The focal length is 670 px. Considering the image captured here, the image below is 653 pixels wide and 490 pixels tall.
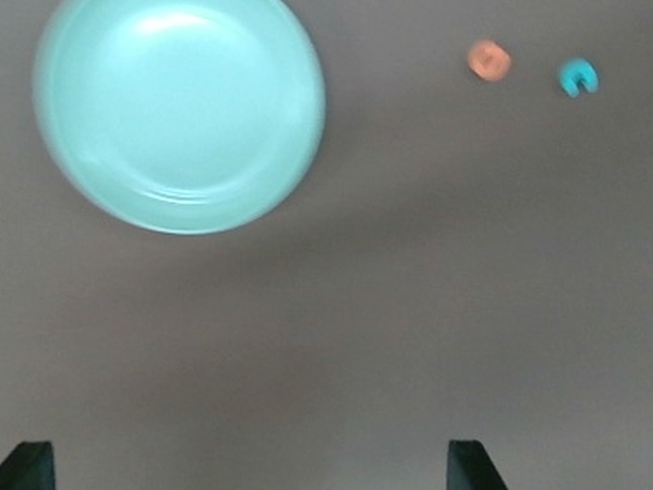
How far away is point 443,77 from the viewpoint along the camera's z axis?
0.495 meters

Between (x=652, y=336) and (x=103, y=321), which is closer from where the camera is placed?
(x=103, y=321)

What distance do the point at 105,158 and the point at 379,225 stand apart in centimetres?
21.7

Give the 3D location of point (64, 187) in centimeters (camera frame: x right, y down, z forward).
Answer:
(-20.2, -4.4, 50.0)

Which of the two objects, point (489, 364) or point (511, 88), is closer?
point (511, 88)

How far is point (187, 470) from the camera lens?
597 mm

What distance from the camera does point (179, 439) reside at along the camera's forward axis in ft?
1.921

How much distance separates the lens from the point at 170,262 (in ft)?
1.733

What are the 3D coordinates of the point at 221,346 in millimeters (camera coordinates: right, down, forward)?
(-88, 85, 558)

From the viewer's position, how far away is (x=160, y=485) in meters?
0.601

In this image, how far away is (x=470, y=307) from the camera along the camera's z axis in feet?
1.847

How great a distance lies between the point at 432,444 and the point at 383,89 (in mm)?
319

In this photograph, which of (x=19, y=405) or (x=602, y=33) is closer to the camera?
(x=602, y=33)

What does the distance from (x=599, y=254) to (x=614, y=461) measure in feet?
0.683

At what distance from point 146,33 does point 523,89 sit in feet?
0.930

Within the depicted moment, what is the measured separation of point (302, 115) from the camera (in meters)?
0.481

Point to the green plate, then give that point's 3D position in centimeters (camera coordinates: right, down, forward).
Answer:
(179, 95), at (-10.9, -11.1, 48.0)

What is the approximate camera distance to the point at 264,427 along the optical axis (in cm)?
58.8
